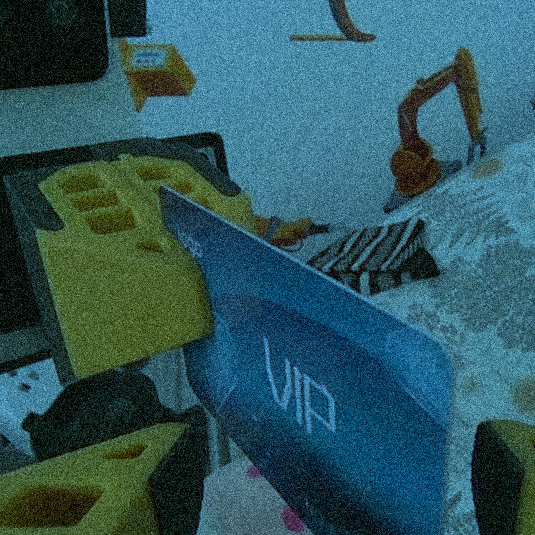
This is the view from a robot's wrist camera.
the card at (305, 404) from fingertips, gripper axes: left by 0.5 cm, up by 0.8 cm and forward by 0.2 cm
